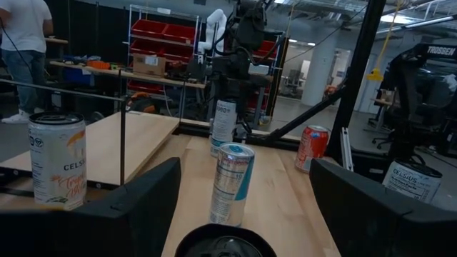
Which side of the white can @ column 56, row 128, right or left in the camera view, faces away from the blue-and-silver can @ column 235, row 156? Left.
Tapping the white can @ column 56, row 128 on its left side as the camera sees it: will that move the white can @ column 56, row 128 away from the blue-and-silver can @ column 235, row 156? No.
